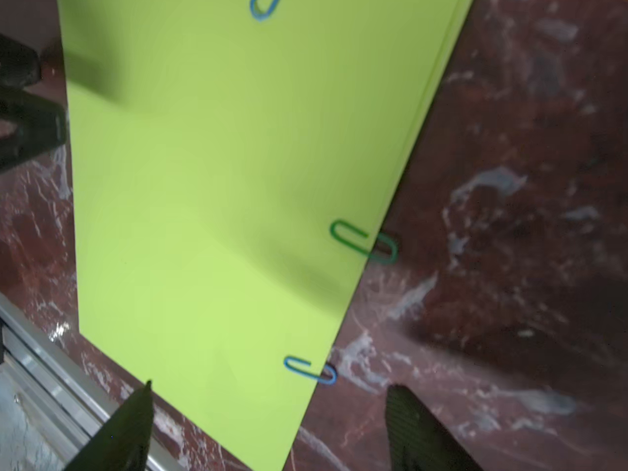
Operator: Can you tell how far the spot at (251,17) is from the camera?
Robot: 10.0cm
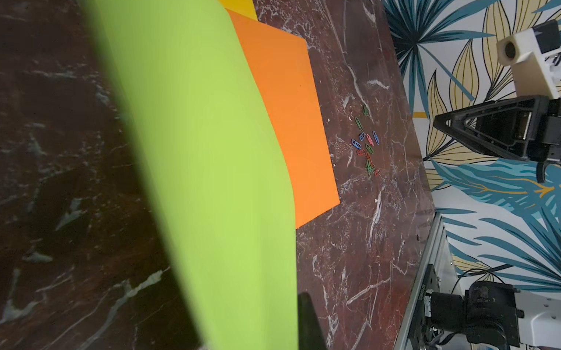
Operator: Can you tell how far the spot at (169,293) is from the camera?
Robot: 17.1cm
